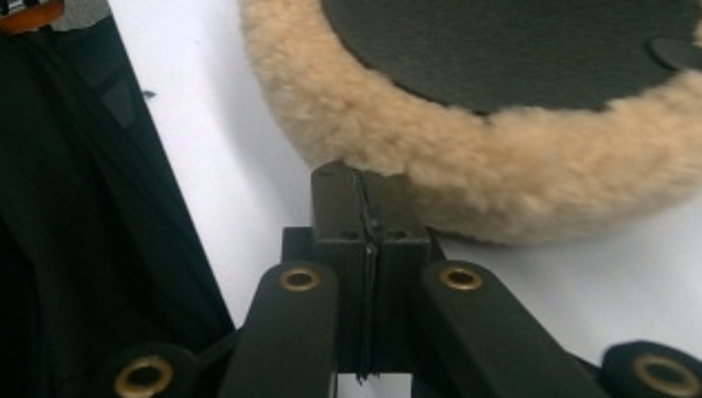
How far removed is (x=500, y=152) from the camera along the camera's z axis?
9.5cm

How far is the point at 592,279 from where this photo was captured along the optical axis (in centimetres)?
11.5

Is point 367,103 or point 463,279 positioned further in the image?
point 367,103

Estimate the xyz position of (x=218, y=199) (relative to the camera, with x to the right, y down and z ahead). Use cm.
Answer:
(-3.4, 0.0, 12.1)

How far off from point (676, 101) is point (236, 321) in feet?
0.329

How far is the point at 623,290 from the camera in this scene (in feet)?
0.374

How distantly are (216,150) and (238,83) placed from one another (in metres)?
0.022

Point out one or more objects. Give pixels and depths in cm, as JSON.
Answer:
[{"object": "fleece", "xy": [463, 154], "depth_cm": 9.6}]

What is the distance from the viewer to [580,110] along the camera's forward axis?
101 mm

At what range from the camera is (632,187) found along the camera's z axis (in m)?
0.094

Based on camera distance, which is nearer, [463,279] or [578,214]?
[463,279]

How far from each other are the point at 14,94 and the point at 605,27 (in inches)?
8.07

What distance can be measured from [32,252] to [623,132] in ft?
0.563

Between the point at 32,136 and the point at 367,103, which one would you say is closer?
the point at 367,103

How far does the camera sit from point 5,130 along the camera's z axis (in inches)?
6.75

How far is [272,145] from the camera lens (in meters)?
0.127

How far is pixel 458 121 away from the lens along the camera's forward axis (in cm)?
9.9

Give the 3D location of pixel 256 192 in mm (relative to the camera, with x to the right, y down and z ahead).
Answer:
(-24, -2, 122)
